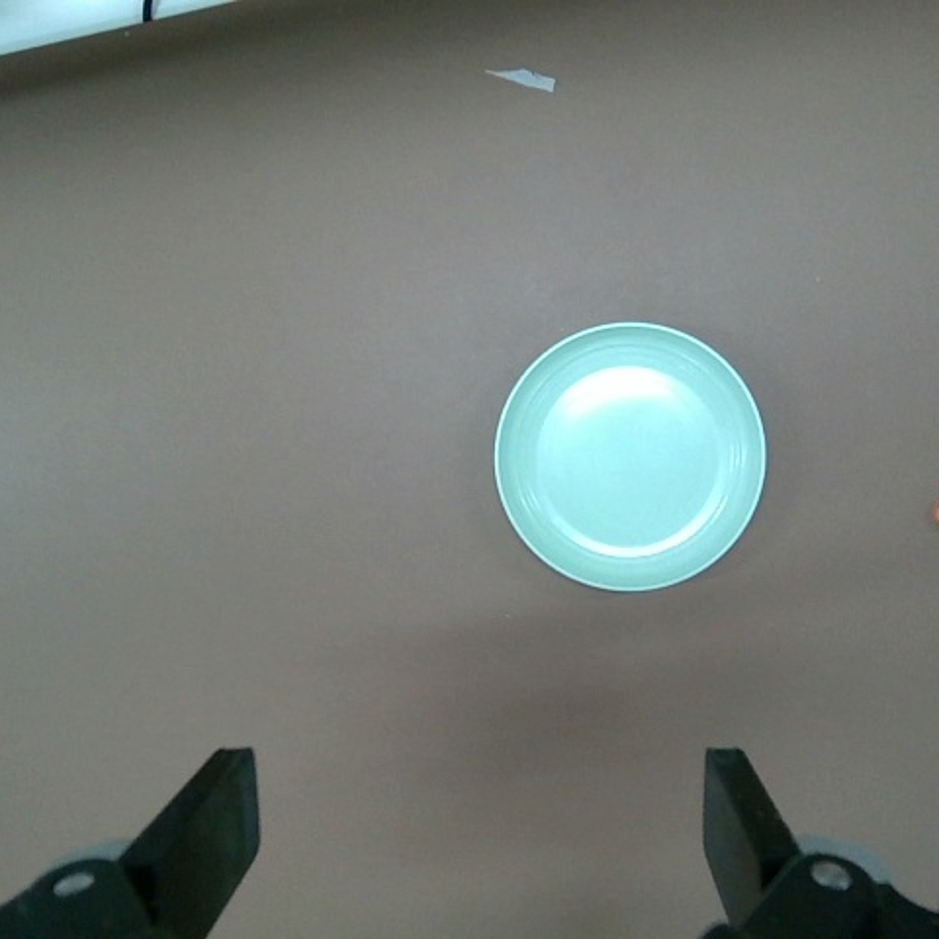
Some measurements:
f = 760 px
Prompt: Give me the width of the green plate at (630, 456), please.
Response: 19.9 cm

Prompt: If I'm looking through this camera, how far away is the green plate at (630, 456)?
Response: 57.0 cm

